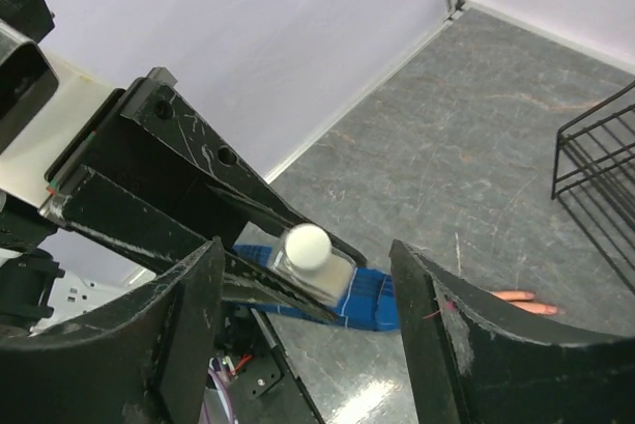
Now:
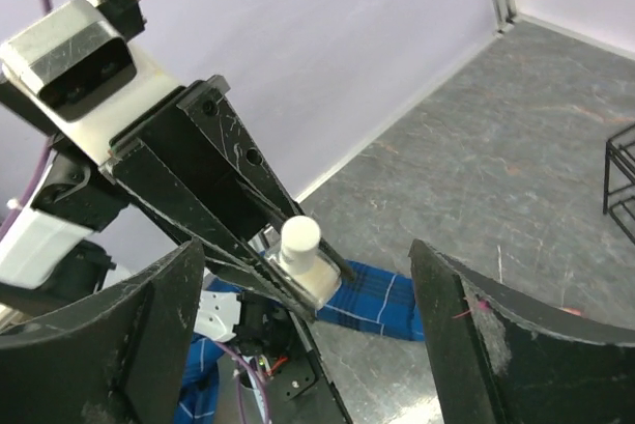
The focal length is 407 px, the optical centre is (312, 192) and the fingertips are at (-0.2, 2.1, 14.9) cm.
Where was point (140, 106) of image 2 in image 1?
[72, 124]
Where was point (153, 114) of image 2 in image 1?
[93, 131]
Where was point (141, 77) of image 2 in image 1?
[65, 88]
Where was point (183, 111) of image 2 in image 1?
[133, 120]
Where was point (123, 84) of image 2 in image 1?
[45, 101]
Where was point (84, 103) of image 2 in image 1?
out of view
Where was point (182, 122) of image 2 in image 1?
[134, 134]
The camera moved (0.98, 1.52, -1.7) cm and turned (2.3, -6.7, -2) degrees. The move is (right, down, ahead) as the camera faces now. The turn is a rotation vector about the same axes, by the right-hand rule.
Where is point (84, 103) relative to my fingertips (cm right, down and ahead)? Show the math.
Match in image 1: out of view, so can't triangulate
Depth by eye ≈ 18.8 cm
Right of the camera ≈ -10.7 cm
Down from the camera ≈ -4.2 cm
Offset = (right, down, depth) - fingertips = (-10.7, -4.2, 18.8) - (-0.2, 2.1, 14.9) = (-10.5, -6.3, 3.9) cm
Would the fingertips close on that exact spot? no
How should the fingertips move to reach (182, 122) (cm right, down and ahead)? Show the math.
Match in image 1: (134, 134)
Lens distortion: small
With the camera's turn undone = (134, 134) rotated by (-2.3, 6.7, 2) degrees = (191, 148)
Disparity in y = 148 - 122 = 26 px
Pixels from centre = 148 - 192 = -44 px
Depth = (focal length * move down - pixels from centre * move ahead) / disparity = (407 * 1.52 - (-44) * (-1.7)) / 26 = (618.64 - 74.8) / 26 = 543.84 / 26 = 20.9 cm
Right of the camera = (x - centre x) * depth / focal length = (182 - 312) * 20.9 / 407 = -6.7 cm
Down from the camera = (y - centre y) * depth / focal length = (122 - 192) * 20.9 / 407 = -3.6 cm
Offset = (right, down, depth) - fingertips = (-6.7, -3.6, 20.9) - (-0.2, 2.1, 14.9) = (-6.5, -5.7, 6.0) cm
Would the fingertips close on that exact spot? no
